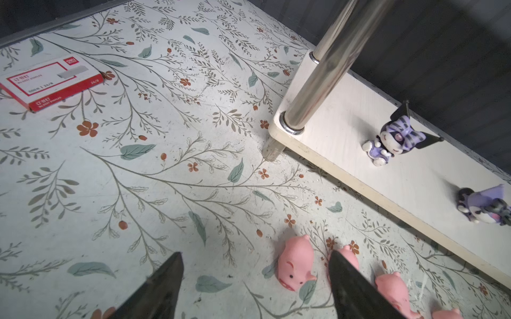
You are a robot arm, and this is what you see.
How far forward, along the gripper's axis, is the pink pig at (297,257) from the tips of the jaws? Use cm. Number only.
5.4

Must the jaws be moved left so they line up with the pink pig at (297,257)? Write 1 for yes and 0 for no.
0

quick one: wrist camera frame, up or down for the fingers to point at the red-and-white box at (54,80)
up

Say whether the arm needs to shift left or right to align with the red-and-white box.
left

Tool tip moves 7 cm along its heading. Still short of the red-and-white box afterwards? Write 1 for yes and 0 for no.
1

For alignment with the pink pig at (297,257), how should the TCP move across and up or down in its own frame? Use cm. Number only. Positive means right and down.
4.1, 7.0

